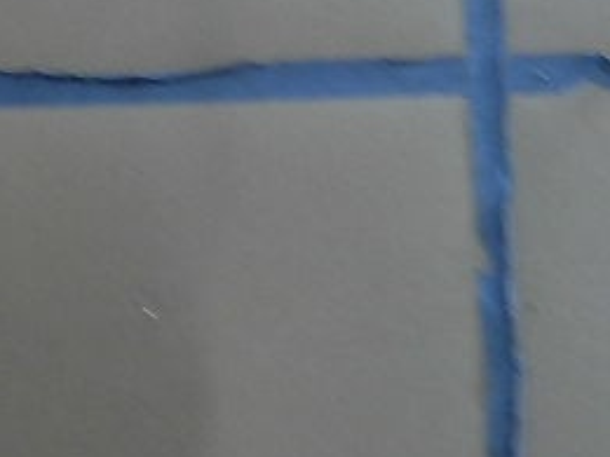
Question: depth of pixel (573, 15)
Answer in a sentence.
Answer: It's 0.273 m away.

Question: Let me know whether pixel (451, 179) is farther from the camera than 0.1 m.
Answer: yep

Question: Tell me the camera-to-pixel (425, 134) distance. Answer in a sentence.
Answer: It's roughly 0.264 m from the lens.

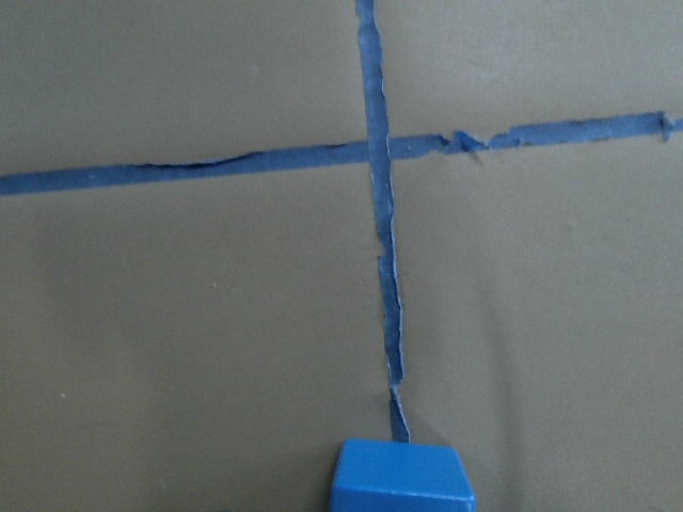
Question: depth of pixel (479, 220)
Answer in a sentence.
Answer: It's 0.223 m away.

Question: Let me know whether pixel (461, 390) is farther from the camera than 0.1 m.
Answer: yep

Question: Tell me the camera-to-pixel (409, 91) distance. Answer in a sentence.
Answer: It's roughly 0.227 m from the lens.

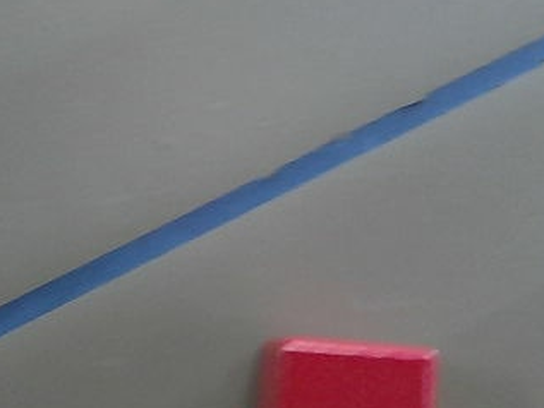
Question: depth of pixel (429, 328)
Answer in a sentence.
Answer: It's 0.305 m away.

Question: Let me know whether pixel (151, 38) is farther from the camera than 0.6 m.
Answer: nope

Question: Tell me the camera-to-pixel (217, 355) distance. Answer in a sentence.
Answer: It's roughly 0.293 m from the lens.

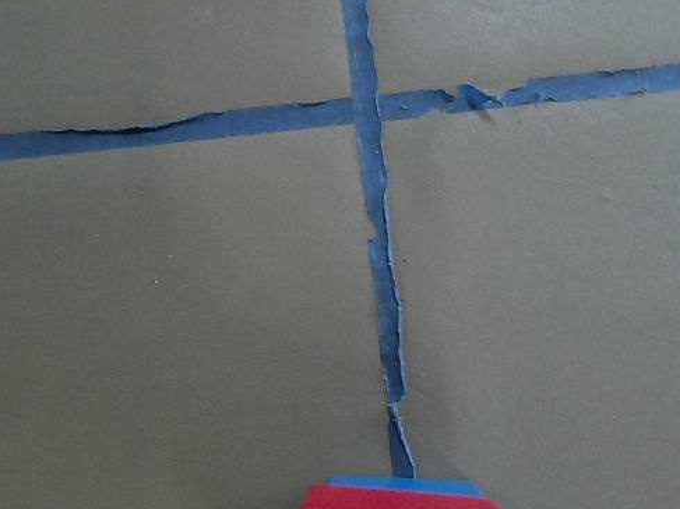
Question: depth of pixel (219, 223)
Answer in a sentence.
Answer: It's 0.235 m away.

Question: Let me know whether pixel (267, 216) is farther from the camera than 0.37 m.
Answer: nope

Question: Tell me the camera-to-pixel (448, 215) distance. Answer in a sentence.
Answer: It's roughly 0.233 m from the lens.

